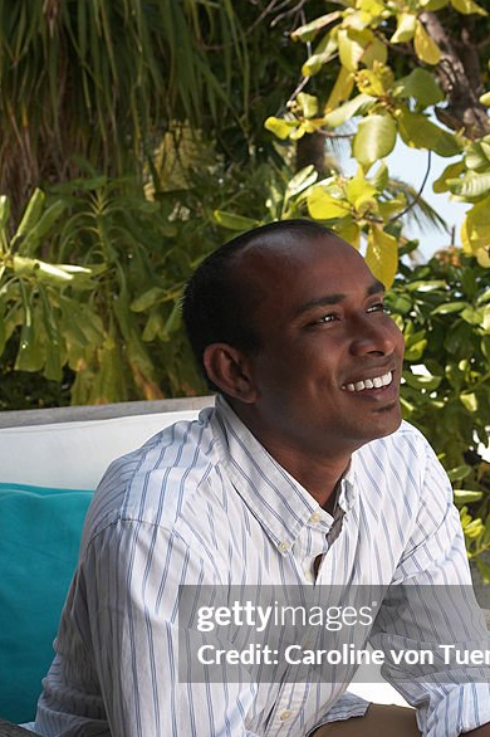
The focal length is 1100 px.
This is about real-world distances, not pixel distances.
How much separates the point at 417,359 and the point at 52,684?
2286 mm

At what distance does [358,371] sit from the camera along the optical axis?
123cm

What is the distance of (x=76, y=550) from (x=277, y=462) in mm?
474

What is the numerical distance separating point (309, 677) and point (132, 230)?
7.19 feet

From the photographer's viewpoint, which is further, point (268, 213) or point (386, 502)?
point (268, 213)

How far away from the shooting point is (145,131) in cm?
377

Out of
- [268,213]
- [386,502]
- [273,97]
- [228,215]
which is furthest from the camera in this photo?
[273,97]

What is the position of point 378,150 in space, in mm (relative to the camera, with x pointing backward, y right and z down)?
(-1854, 223, -363)

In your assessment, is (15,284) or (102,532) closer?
(102,532)

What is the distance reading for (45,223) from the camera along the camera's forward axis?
2802 mm

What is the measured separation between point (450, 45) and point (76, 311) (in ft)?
4.13

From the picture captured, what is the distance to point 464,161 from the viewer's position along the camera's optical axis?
194cm

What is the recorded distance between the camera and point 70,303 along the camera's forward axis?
2.76m

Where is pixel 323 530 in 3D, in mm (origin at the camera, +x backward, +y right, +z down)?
(-1264, 90, 186)

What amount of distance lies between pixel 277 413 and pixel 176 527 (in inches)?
8.3

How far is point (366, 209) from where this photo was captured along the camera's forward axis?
211 cm

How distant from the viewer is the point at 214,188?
3.67 meters

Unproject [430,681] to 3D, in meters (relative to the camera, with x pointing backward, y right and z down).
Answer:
(-1.34, 0.23, 0.38)

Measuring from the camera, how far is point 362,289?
50.1 inches

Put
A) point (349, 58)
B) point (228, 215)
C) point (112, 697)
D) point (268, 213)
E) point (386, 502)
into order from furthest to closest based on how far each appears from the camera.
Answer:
point (268, 213)
point (228, 215)
point (349, 58)
point (386, 502)
point (112, 697)

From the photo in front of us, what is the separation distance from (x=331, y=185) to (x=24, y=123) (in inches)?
71.0

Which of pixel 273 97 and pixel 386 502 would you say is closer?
pixel 386 502

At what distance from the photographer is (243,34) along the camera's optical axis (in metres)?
4.24
